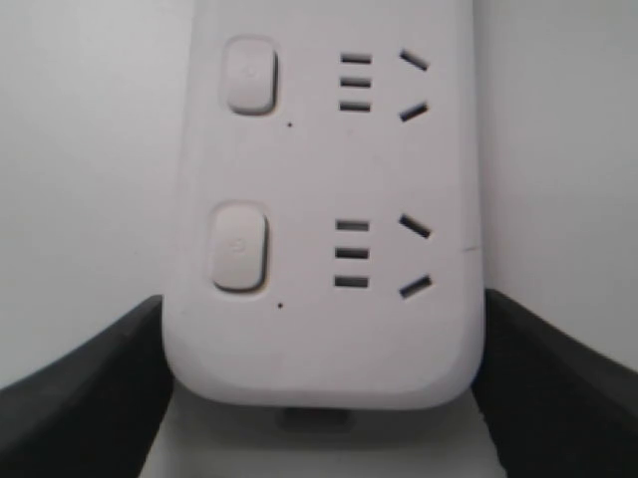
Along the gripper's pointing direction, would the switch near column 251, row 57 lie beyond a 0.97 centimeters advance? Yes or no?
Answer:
yes
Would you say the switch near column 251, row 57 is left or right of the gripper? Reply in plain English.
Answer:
The switch near column 251, row 57 lies to the gripper's left.
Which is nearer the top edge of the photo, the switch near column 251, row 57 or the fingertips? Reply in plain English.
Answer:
The switch near column 251, row 57 is closer to the top edge than the fingertips.
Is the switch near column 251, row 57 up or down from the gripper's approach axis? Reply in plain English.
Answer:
It's up in the gripper's frame.
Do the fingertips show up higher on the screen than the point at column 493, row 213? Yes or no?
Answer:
No.
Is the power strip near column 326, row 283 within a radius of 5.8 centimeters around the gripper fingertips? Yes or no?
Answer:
yes
